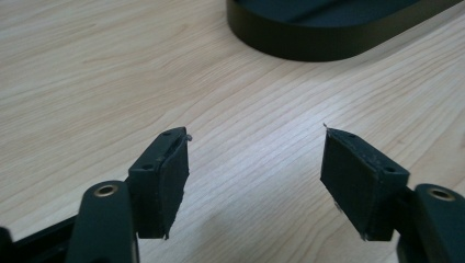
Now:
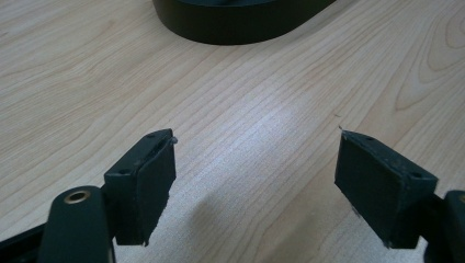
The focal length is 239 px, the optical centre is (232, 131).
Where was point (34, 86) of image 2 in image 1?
[115, 72]
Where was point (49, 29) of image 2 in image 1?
[130, 24]
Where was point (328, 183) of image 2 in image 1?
hidden
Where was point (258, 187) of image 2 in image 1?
[319, 197]
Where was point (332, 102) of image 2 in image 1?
[396, 128]
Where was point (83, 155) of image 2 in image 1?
hidden
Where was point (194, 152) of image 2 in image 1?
[259, 155]
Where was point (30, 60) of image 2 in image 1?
[112, 50]
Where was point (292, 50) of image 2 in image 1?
[356, 74]
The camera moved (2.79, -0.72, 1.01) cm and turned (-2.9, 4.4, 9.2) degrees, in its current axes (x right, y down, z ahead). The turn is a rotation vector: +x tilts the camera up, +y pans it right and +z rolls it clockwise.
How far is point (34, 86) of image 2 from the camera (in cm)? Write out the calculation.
Same point in image 1: (115, 72)
Lens distortion: small
Without the rotation = (115, 72) rotated by (2.9, -4.4, -9.2) degrees = (80, 78)
Parallax in x = 80 − 34 = 46 px
Pixels from centre = 80 − 232 = -152 px
Depth = (focal length × move right − pixels from centre × move ahead) ÷ parallax = (239 × 2.79 − (-152) × 1.01) ÷ 46 = (666.81 − (-153.52)) ÷ 46 = 820.33 ÷ 46 = 17.8 cm
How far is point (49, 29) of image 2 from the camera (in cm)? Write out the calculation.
Same point in image 1: (130, 24)
Lens distortion: small
Without the rotation = (130, 24) rotated by (2.9, -4.4, -9.2) degrees = (87, 25)
Parallax in x = 87 − 49 = 38 px
Pixels from centre = 87 − 232 = -145 px
Depth = (focal length × move right − pixels from centre × move ahead) ÷ parallax = (239 × 2.79 − (-145) × 1.01) ÷ 38 = (666.81 − (-146.45)) ÷ 38 = 813.26 ÷ 38 = 21.4 cm
